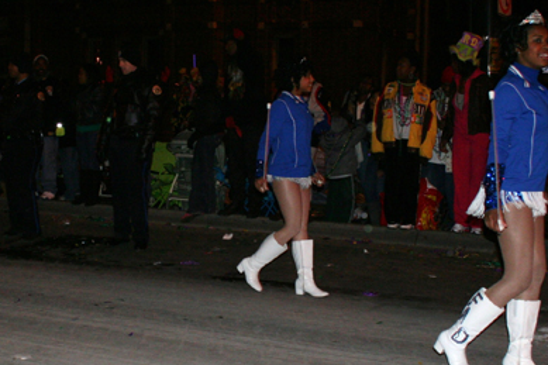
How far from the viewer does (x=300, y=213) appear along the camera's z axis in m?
7.83

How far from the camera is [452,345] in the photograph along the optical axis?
5577 mm

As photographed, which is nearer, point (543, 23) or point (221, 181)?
point (543, 23)

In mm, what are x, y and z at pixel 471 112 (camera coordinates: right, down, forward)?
(2111, -755, 9644)

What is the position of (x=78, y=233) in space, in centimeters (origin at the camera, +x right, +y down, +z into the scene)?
(-269, 70, 1183)

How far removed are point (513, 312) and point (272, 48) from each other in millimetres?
26886

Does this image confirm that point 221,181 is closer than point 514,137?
No

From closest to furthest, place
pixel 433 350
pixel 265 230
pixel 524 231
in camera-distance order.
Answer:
pixel 524 231, pixel 433 350, pixel 265 230

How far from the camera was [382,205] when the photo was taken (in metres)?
13.1

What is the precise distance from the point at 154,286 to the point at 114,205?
104 inches

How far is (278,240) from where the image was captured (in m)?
7.84

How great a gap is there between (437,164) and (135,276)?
17.6 ft

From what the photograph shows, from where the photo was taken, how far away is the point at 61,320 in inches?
271

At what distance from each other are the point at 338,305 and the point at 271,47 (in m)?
24.7

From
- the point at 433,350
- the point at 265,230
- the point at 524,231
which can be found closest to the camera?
the point at 524,231

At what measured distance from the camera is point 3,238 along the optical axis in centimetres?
1117

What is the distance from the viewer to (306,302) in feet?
25.6

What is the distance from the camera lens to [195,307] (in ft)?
24.5

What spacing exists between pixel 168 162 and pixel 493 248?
5.83 metres

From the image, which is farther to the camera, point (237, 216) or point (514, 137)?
point (237, 216)

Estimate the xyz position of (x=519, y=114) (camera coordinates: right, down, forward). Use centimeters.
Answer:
(146, -40, 540)

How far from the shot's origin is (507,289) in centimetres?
535

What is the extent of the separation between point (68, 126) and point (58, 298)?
7593mm
